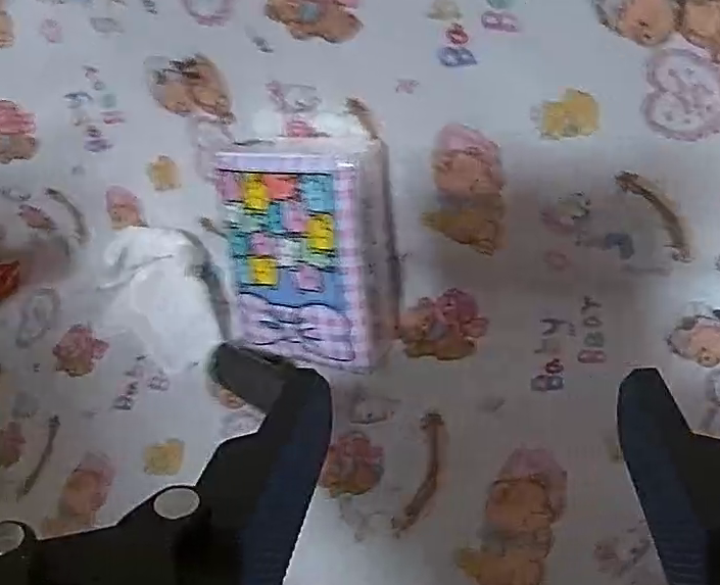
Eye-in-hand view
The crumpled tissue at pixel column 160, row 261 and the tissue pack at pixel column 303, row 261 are 3.5in apart.
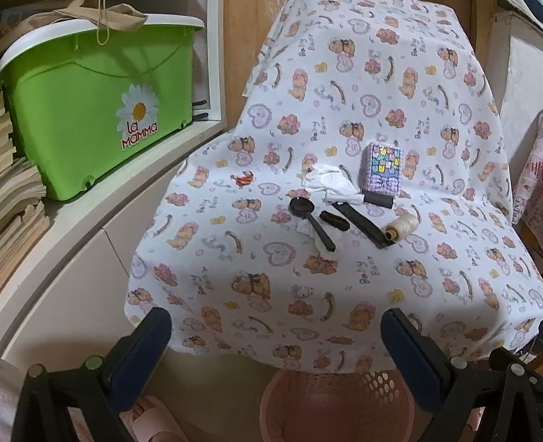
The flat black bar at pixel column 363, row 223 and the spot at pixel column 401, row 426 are 13.1in apart.
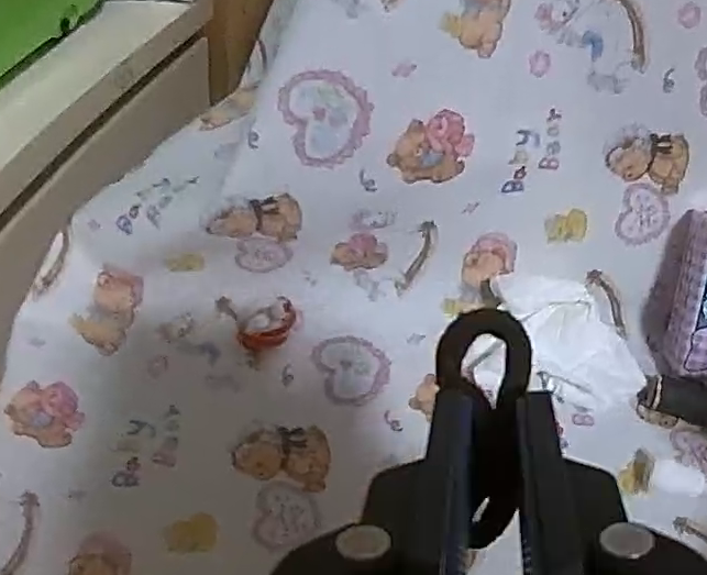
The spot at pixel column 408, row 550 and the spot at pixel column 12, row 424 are 8.4in apart.
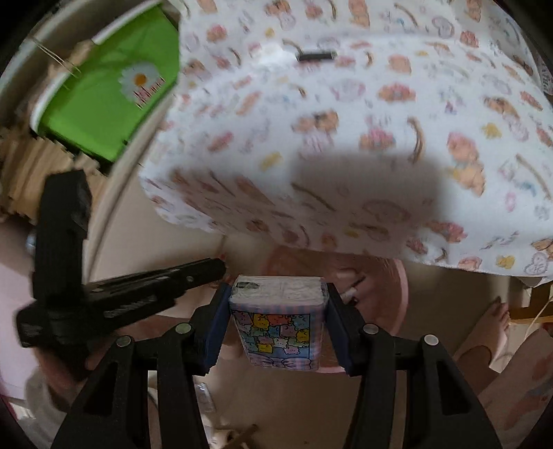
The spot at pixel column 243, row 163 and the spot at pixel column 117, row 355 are 6.0in apart.
